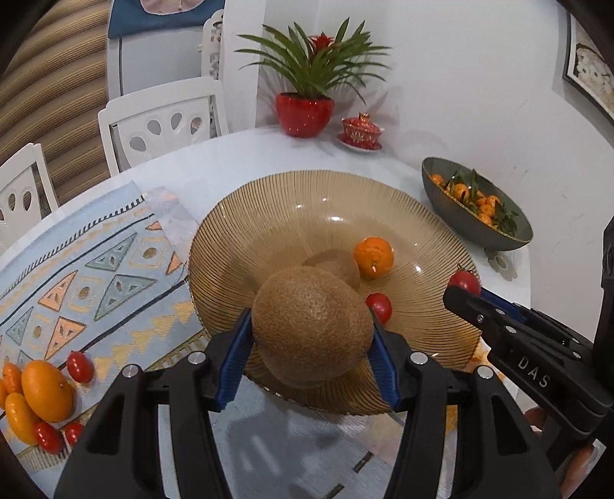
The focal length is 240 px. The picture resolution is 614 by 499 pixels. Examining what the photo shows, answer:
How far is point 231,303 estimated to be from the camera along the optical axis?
194 millimetres

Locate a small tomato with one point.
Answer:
[379,307]

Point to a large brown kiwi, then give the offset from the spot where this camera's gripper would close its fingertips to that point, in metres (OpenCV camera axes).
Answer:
(311,326), offset (0.002, -0.008, -0.046)

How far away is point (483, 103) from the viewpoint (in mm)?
338

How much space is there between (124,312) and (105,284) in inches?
2.02

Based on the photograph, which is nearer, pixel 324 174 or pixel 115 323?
pixel 115 323

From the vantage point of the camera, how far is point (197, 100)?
51.3 centimetres

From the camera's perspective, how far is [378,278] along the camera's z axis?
0.264 meters

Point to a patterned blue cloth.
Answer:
(96, 269)

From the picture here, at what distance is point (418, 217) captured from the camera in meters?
0.271

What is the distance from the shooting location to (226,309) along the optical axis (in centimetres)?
18.3

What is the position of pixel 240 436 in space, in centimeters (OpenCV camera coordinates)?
(-4.9, 13.4, 13.1)

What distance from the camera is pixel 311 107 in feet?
1.629

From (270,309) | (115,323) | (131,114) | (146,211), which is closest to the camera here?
(270,309)

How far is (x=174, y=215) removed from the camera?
0.283 metres

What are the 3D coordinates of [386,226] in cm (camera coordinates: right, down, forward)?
(10.1, -3.5, 29.0)

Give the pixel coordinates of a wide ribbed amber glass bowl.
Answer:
[403,215]

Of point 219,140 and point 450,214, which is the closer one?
point 450,214

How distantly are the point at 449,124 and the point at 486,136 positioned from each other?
0.096 m

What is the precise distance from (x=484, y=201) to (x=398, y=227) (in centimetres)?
30.6

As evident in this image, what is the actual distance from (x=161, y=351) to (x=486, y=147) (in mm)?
675
